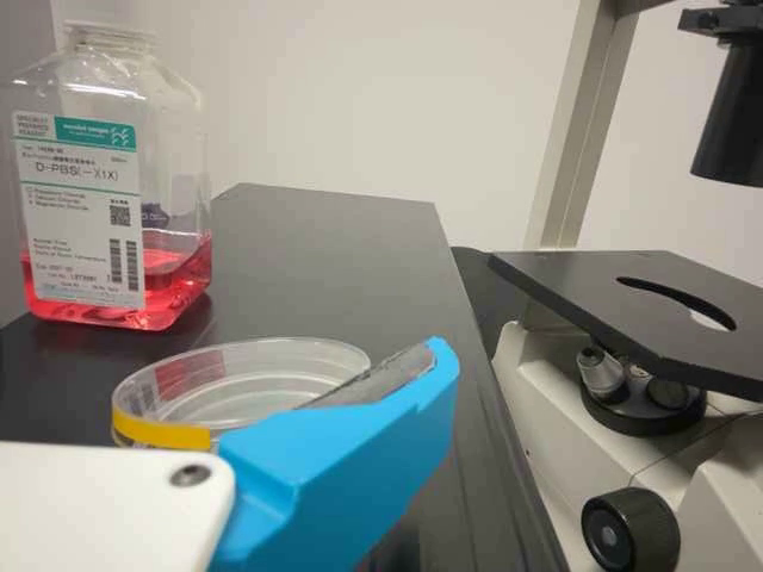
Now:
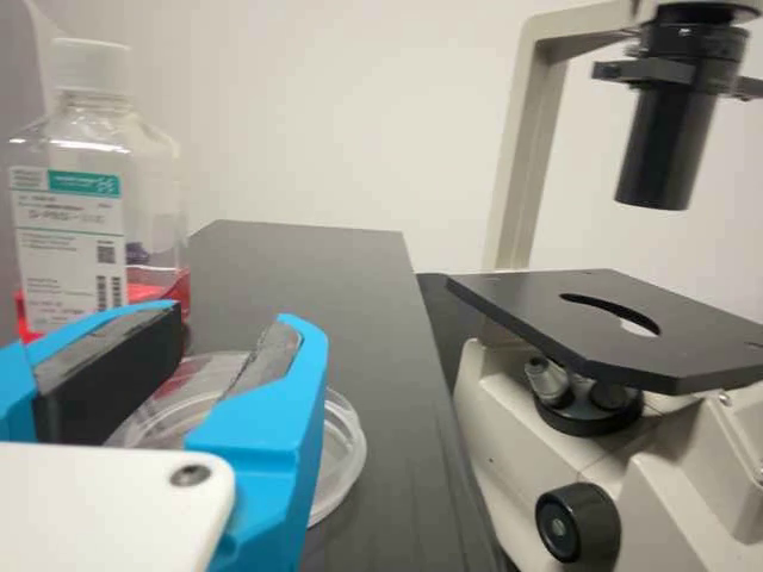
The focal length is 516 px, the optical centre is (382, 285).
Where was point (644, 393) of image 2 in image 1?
[708, 393]
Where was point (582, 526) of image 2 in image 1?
[638, 537]
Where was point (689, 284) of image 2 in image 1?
[732, 268]
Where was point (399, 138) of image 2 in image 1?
[433, 103]
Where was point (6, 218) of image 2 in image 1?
[10, 171]
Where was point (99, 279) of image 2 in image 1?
[113, 243]
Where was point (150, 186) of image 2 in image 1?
[170, 140]
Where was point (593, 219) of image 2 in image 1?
[634, 196]
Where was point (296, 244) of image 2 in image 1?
[323, 212]
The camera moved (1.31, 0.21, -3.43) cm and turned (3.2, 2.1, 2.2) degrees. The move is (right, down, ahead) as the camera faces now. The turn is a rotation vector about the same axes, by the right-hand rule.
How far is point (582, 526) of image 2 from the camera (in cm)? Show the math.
Match in image 1: (638, 537)
Lens distortion: small
Corrected for the turn = (638, 537) rotated by (-3.2, -2.1, -2.2) degrees = (632, 559)
Parallax in x = 632 - 582 = 50 px
Pixels from centre = 632 - 382 = 250 px
Depth = (focal length * move right - pixels from centre * move ahead) / parallax = (516 * 1.31 - 250 * (-3.43)) / 50 = (675.96 - (-857.5)) / 50 = 1533.46 / 50 = 30.7 cm
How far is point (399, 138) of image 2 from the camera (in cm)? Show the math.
Match in image 1: (433, 103)
Lens distortion: small
Corrected for the turn = (433, 103) rotated by (-3.2, -2.1, -2.2) degrees = (407, 134)
Parallax in x = 407 - 399 = 8 px, too small to triangulate
Estimated depth: about 106.7 cm
